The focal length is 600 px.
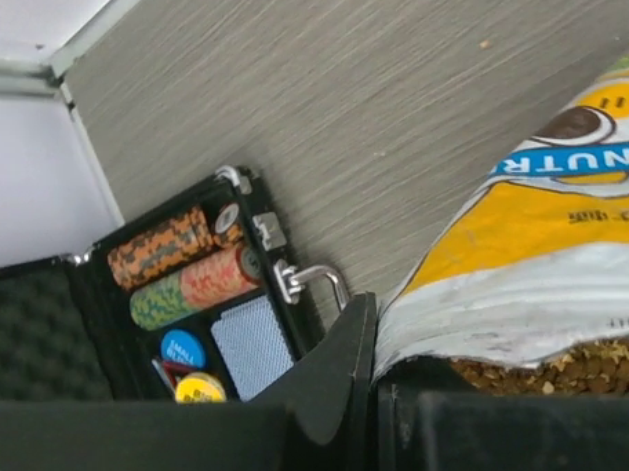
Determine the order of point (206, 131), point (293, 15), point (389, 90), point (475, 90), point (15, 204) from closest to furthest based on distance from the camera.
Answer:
point (475, 90)
point (389, 90)
point (293, 15)
point (206, 131)
point (15, 204)

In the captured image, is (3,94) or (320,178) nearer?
(320,178)

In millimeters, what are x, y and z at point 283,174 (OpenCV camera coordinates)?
(-23, -50, 490)

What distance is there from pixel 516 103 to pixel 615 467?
1.250 ft

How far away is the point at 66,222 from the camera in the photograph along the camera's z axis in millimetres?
631

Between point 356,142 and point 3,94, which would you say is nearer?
point 356,142

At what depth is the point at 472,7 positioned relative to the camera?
0.39 metres

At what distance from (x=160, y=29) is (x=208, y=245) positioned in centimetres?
19.9

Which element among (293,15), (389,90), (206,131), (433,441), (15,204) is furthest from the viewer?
(15,204)

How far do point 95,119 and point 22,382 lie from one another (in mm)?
249

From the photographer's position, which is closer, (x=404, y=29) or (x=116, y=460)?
(x=116, y=460)

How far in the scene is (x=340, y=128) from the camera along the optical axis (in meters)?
0.46

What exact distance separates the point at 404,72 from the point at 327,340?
0.34m

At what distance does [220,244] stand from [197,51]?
0.549 ft

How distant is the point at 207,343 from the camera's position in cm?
54.4

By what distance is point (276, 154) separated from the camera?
0.49 meters

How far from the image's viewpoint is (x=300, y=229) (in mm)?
489

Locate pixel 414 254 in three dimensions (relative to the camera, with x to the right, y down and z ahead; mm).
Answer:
(75, 14, 436)

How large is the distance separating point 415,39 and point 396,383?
0.37 metres

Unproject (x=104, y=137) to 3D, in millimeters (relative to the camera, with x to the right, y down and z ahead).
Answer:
(-199, -95, 598)

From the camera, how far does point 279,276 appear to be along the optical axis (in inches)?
18.18

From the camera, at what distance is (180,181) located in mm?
553

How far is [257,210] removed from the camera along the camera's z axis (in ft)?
1.55
